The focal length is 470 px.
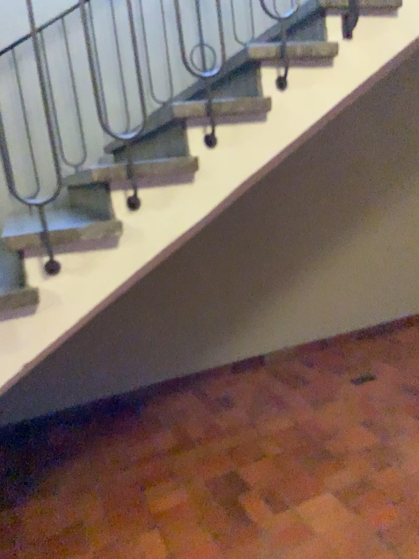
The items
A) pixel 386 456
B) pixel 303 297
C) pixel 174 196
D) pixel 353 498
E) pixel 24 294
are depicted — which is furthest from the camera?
pixel 303 297

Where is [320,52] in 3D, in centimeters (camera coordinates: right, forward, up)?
(42, 175, 82)

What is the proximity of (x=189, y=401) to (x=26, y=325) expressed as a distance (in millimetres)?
2076

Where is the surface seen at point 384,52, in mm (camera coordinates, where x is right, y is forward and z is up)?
(667, 1784, 839)

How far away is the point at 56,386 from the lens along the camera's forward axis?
328cm

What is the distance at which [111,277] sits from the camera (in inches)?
62.0

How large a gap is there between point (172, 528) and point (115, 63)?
8.99ft

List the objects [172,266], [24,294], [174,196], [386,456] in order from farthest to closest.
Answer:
[172,266], [386,456], [174,196], [24,294]

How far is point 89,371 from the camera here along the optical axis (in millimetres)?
3352

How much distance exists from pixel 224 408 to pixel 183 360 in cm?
56

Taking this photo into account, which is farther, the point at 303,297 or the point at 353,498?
the point at 303,297

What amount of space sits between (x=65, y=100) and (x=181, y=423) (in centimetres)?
221

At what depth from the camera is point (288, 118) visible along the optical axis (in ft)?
5.60

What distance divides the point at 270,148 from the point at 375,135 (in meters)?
2.62

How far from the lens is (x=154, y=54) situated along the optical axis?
310 cm

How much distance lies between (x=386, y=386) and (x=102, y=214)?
226 cm

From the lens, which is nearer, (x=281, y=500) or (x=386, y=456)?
(x=281, y=500)

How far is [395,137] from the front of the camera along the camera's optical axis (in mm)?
3992

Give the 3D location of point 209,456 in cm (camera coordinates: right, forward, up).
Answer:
(1, 269, -105)

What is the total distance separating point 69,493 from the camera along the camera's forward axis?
2.51 metres

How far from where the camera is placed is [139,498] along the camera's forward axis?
94.9 inches

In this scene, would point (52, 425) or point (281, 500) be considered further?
point (52, 425)

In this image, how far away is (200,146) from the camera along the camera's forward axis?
1.63m
